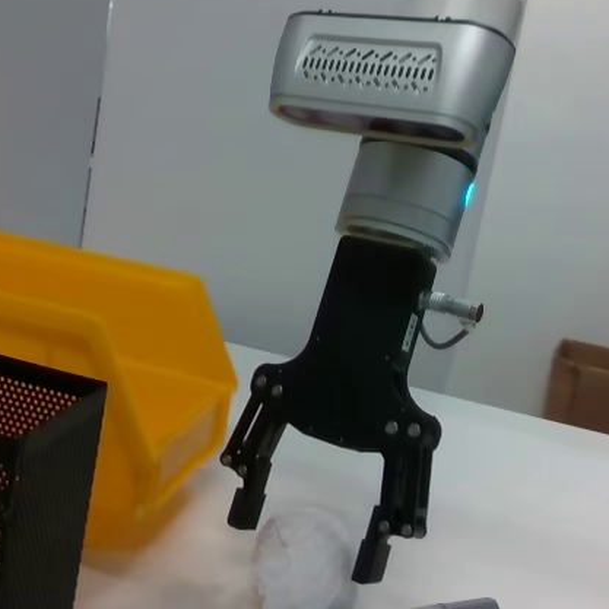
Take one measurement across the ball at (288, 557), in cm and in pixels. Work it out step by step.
Actual size: about 4.5 cm
Edges: (253, 557), (354, 557)
Apparent size = 354 - 253 = 101 px
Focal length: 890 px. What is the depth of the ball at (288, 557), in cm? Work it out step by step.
Distance from the camera = focal length * actual size / apparent size = 890 * 4.5 / 101 = 39.7 cm
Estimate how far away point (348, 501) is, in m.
0.544
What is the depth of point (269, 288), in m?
0.922
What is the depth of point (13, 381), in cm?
36.5
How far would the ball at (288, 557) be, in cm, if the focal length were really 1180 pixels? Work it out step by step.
Distance from the camera = focal length * actual size / apparent size = 1180 * 4.5 / 101 = 52.6 cm
